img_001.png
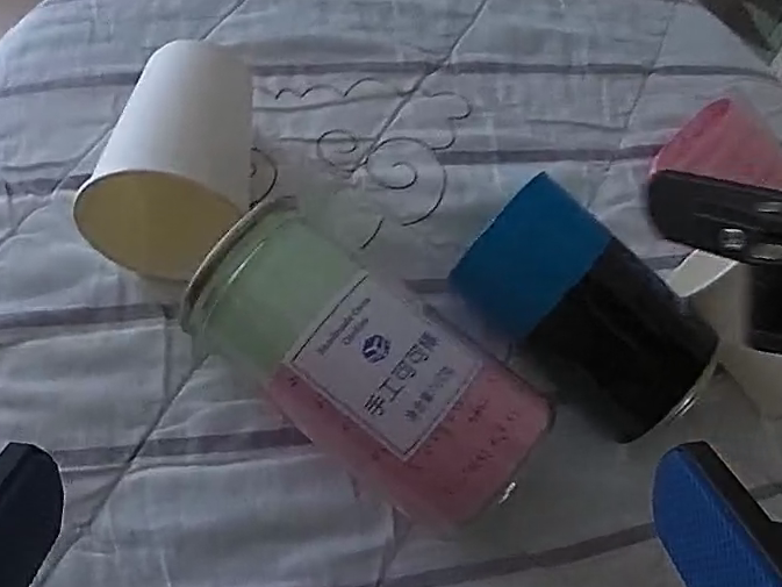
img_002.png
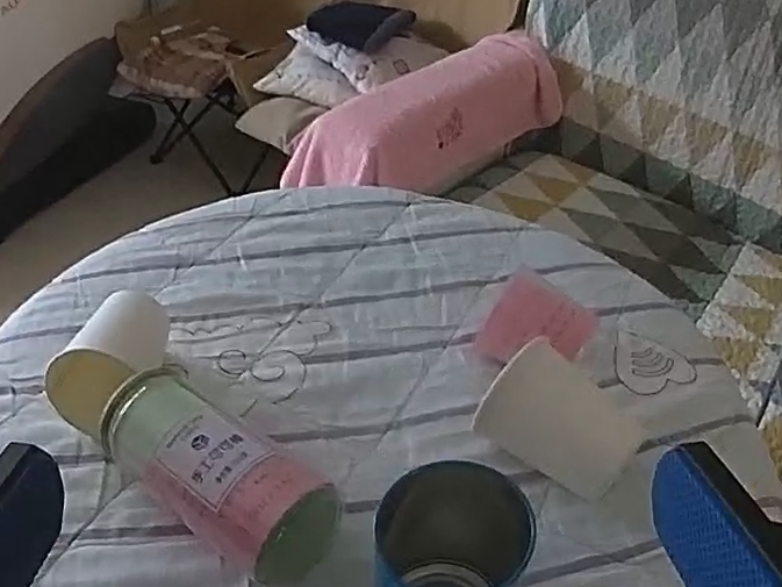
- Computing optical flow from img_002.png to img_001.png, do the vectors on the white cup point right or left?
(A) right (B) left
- B
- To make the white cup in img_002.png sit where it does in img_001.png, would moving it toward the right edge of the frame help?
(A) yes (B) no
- B
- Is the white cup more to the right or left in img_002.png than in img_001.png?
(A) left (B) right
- B
